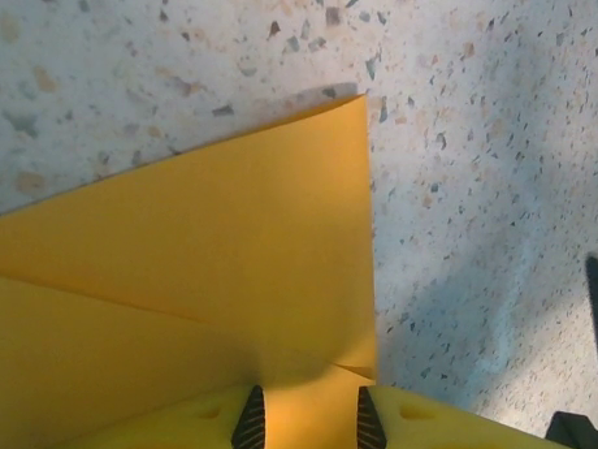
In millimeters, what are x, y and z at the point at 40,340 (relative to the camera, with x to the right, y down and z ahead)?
(-32, 14, 62)

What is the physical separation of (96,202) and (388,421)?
5.0 centimetres

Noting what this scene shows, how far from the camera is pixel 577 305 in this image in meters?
0.216

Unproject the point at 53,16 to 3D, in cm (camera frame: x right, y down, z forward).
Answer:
(-2.6, -2.2, 5.4)

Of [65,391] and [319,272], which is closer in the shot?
[65,391]

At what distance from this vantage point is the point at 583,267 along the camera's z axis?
0.667 feet

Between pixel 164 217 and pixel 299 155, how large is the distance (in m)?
0.024

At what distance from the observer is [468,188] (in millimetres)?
123

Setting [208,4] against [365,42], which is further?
[365,42]

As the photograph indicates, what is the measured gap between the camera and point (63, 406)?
0.067m

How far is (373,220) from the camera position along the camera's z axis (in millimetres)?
102

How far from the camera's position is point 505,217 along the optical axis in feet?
0.463

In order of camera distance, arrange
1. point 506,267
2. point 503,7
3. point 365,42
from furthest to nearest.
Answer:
point 506,267 > point 503,7 > point 365,42

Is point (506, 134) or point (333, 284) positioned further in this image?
point (506, 134)

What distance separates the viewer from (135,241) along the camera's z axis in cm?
6.7

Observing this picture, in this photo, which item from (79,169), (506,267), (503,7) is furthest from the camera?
(506,267)

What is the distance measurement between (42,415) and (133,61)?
0.047 meters

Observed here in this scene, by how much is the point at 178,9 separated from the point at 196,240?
0.031 metres

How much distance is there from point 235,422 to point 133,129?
4.3 cm

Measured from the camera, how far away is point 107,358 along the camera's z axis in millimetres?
69

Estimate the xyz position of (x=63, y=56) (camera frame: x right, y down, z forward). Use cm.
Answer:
(-2.6, -1.8, 5.5)

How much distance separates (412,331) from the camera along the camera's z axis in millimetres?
126

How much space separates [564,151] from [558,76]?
0.093ft
